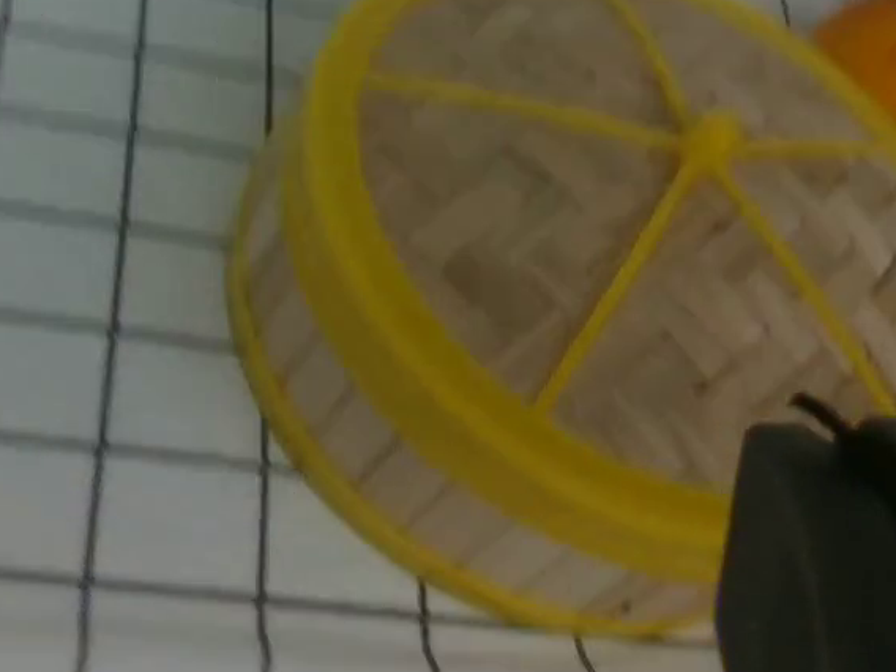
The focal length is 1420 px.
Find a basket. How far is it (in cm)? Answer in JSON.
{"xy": [593, 234], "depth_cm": 39.3}
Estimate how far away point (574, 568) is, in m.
0.388
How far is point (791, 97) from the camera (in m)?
0.450
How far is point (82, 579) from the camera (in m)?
0.382
